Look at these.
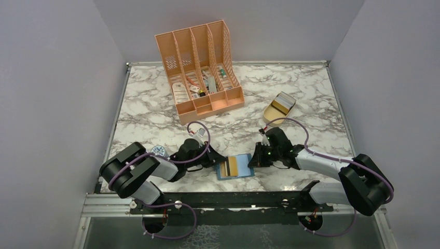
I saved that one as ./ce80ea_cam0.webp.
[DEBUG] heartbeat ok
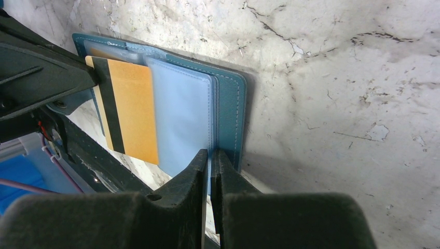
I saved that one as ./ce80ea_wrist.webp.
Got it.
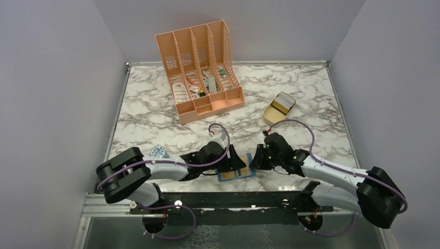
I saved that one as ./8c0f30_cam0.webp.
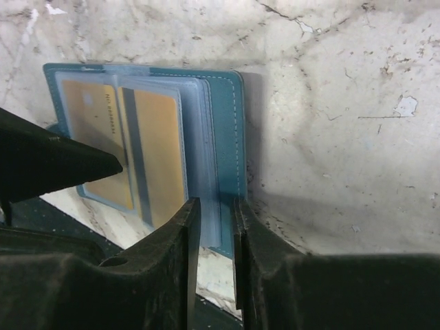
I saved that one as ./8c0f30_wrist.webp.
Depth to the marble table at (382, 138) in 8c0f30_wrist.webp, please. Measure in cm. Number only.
11.6
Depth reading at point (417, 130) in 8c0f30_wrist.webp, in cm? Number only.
10.9
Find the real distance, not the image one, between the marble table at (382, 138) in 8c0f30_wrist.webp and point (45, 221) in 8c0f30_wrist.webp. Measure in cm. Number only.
33.1
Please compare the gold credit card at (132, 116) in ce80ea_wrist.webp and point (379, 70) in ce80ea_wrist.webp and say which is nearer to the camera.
point (379, 70) in ce80ea_wrist.webp
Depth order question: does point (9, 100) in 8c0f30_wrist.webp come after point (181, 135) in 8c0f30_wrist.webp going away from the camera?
Yes.
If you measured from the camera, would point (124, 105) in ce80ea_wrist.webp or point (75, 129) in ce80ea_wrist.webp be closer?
point (124, 105) in ce80ea_wrist.webp
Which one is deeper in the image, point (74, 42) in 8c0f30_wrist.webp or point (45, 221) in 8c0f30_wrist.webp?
point (45, 221) in 8c0f30_wrist.webp
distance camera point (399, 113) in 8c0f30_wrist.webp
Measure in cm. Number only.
11.0
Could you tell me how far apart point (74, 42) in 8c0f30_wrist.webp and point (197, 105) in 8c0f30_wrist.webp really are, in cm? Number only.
11.1
